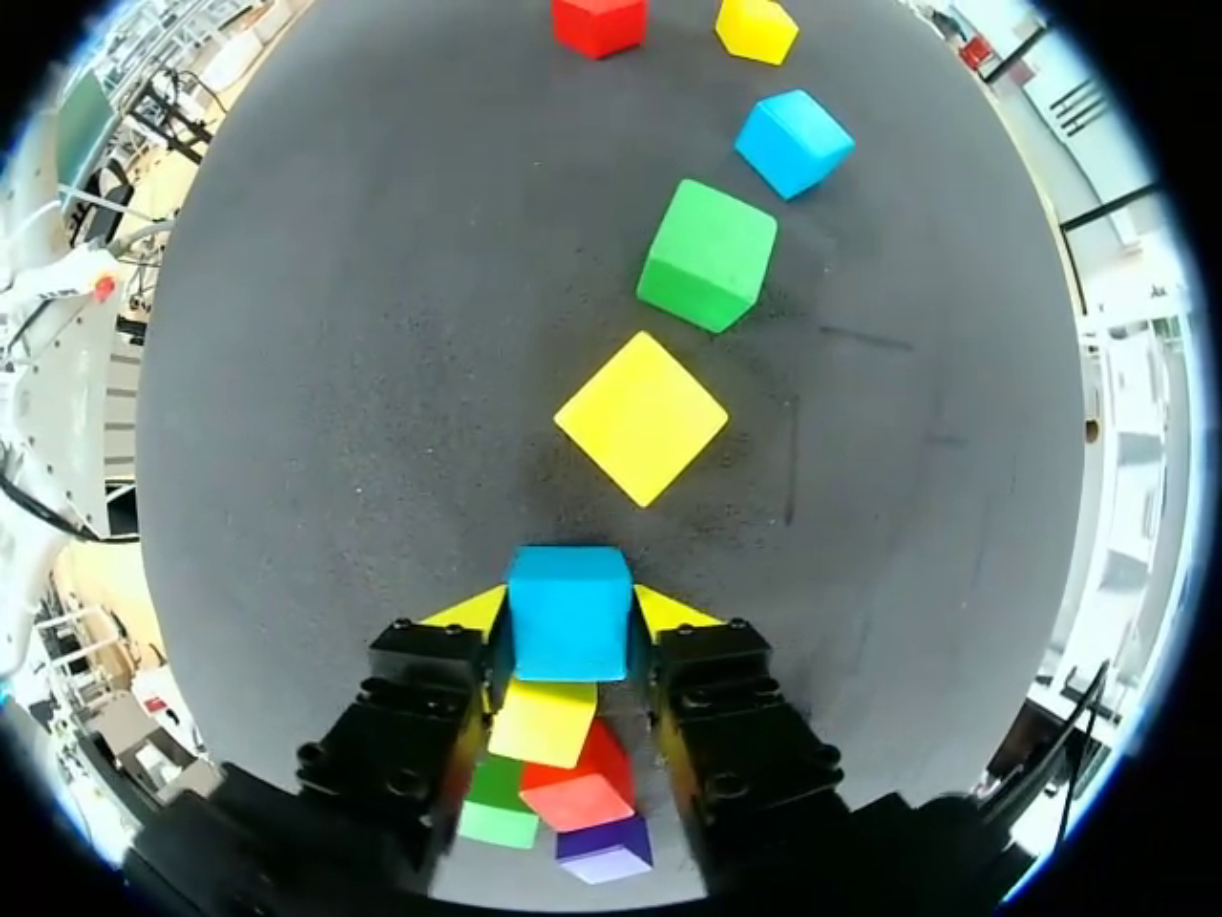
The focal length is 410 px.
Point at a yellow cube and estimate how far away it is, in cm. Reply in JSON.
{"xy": [642, 419], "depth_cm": 9.0}
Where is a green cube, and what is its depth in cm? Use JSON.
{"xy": [707, 262], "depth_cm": 9.0}
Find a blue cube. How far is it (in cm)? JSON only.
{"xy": [569, 593], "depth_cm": 8.9}
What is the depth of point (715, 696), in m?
0.062
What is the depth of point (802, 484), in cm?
12.0
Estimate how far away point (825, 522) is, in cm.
12.1
